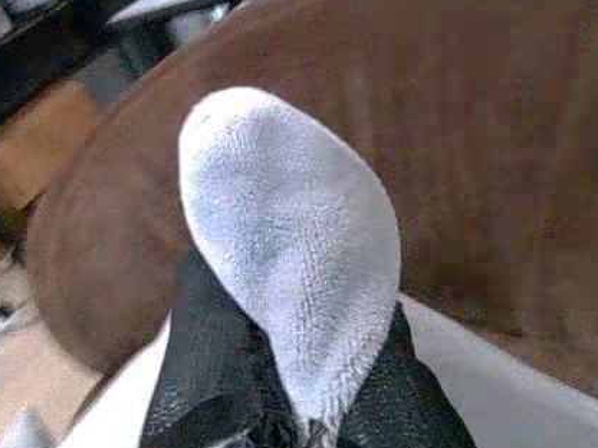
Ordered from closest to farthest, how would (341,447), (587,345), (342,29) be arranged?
(341,447) < (587,345) < (342,29)

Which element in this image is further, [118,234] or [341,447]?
[118,234]

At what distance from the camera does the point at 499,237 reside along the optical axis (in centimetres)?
56.6

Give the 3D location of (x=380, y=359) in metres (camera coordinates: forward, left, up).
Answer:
(0.065, -0.009, -0.015)

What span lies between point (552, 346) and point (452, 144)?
0.212 metres

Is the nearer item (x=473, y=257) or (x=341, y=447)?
(x=341, y=447)

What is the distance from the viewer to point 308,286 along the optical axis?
0.065m

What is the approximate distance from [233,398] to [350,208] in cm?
2.5

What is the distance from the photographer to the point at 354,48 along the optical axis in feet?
2.014

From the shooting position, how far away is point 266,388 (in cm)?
6.0

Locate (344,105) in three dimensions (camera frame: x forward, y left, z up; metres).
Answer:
(0.626, -0.046, 0.125)

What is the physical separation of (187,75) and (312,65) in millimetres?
173

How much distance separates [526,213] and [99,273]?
19.07 inches

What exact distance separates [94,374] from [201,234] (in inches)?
30.02

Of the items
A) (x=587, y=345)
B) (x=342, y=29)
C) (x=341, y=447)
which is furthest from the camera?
(x=342, y=29)

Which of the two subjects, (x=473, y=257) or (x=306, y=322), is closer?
(x=306, y=322)

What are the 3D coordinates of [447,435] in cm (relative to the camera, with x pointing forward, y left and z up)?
(6.0, -1.5, -2.1)

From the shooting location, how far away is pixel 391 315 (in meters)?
0.069

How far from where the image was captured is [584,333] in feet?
1.656

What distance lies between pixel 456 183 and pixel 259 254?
53.0 centimetres

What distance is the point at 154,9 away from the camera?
38.09 inches

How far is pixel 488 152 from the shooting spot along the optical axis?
54.4 cm

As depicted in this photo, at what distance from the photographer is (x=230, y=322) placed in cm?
6.7
